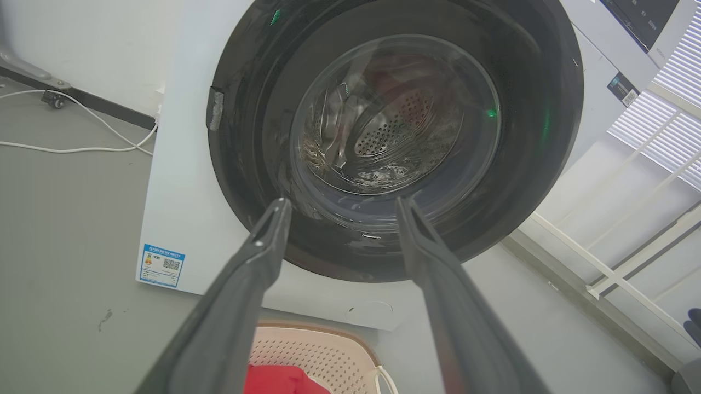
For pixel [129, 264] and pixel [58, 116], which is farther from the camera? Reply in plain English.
Of pixel [129, 264] and pixel [58, 116], the one farther from the camera is pixel [58, 116].
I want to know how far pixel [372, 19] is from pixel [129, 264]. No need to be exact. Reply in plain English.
The distance separating pixel [372, 19] and pixel [129, 264] is roughly 677 mm.
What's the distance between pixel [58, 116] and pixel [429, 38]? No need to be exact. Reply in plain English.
The distance of pixel [58, 116] from pixel [429, 38] is about 1128 mm.
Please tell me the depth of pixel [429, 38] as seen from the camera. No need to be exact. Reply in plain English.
The depth of pixel [429, 38] is 319 mm.
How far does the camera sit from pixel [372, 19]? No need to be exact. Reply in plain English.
The range from the camera to pixel [372, 19] is 297 mm.
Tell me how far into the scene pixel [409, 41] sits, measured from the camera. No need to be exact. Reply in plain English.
The photo places pixel [409, 41] at a depth of 323 mm.
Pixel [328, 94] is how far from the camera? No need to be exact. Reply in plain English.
The camera is separated from pixel [328, 94] by 378 mm.
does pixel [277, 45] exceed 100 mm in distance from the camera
Yes
